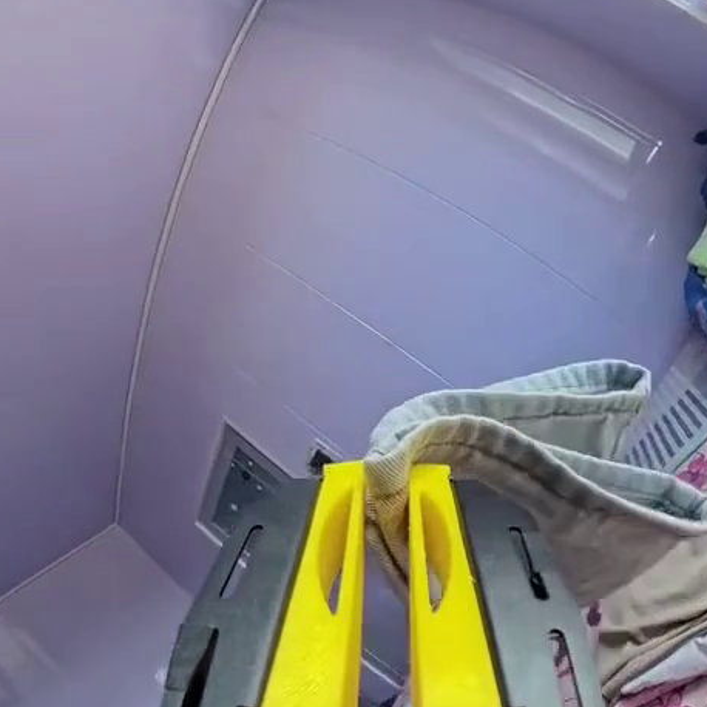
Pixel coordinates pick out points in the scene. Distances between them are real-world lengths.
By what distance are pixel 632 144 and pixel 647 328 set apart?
57.1 centimetres

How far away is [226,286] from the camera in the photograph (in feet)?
6.389

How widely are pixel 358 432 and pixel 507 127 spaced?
1242mm

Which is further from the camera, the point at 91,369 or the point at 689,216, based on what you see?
the point at 91,369

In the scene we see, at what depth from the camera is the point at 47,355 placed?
1.895 meters

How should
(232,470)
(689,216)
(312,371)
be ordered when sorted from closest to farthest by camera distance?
(689,216), (312,371), (232,470)

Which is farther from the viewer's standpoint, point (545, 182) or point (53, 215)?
point (53, 215)

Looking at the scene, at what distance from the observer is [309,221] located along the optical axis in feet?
5.505

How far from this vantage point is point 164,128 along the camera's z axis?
176.5 cm

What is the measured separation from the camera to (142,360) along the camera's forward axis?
2373mm

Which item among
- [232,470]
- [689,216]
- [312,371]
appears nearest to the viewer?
[689,216]

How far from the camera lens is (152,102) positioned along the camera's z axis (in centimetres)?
163.6

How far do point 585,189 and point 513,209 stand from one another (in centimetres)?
23.6

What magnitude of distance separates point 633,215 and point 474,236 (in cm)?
50.7

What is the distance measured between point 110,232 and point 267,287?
2.681 feet

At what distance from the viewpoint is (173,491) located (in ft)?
8.262

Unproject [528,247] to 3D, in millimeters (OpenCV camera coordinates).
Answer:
(542, -355, 1329)

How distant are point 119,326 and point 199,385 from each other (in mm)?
567

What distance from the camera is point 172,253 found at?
208.7 cm

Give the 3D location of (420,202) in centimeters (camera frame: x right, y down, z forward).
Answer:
(21.8, -51.7, 146.8)

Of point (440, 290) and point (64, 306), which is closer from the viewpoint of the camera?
point (440, 290)

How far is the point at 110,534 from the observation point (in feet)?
9.521

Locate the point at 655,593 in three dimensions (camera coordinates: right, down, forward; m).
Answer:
(0.428, 0.313, 0.455)
